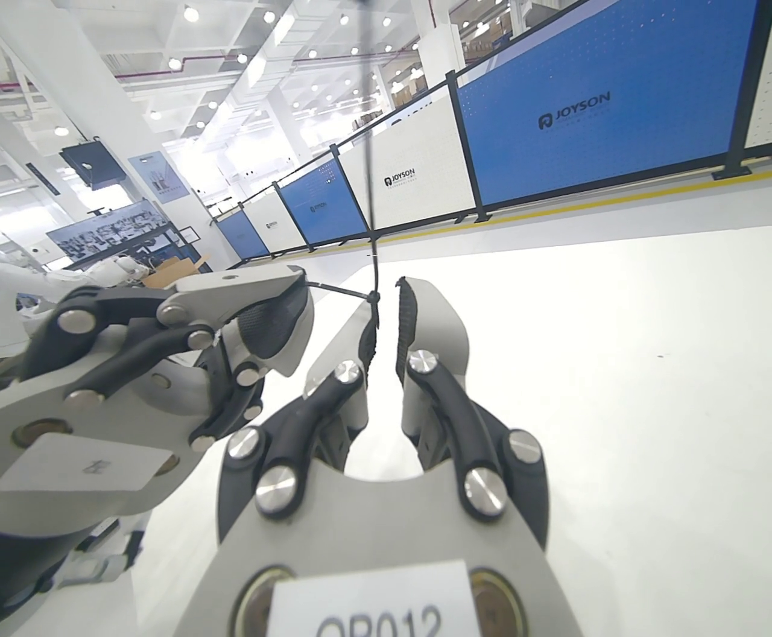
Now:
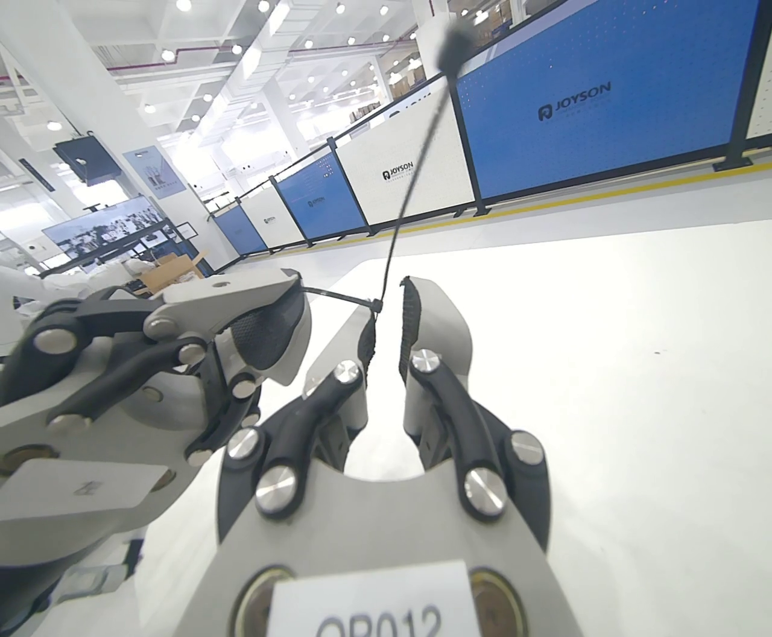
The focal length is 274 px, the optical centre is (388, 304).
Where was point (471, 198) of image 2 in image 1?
[472, 204]
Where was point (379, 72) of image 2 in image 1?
[382, 82]
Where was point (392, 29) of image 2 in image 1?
[395, 40]
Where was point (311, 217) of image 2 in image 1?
[313, 222]
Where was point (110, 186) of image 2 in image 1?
[115, 190]
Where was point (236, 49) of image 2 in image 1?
[242, 58]
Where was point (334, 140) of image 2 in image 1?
[336, 147]
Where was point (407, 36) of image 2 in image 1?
[409, 47]
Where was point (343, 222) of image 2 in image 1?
[344, 227]
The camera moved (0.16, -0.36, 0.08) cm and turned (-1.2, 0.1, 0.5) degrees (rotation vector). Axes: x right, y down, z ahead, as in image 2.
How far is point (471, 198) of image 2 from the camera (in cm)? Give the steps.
In image 1: (472, 204)
Lens distortion: small
Corrected for the turn = (472, 204) rotated by (1.2, -0.1, -0.5) degrees = (471, 197)
Disparity in y = 197 − 198 = -1 px, too small to triangulate
Depth ≈ 234.6 cm
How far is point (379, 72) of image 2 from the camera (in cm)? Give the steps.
In image 1: (382, 82)
Lens distortion: small
Corrected for the turn = (382, 82) rotated by (1.2, -0.1, -0.5) degrees = (379, 72)
Disparity in x = 379 − 379 = 0 px, too small to triangulate
Depth ≈ 607.5 cm
